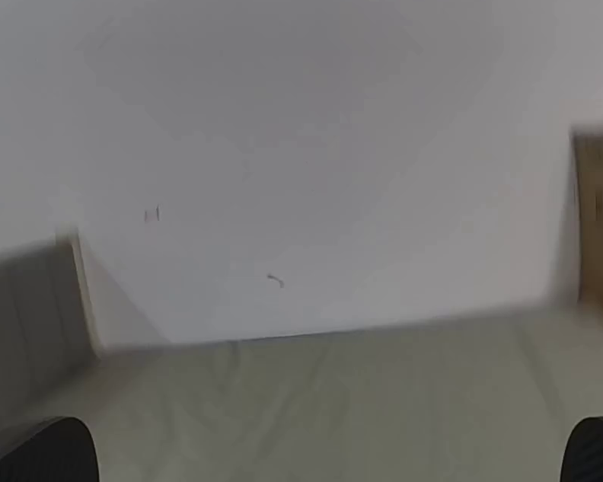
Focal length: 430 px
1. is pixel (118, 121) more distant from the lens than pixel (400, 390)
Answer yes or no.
Yes.
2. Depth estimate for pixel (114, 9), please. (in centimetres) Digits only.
111.1
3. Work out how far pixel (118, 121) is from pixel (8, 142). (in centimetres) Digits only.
42.4
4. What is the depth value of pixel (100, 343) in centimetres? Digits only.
123.1
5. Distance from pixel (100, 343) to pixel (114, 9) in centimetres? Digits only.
101.7
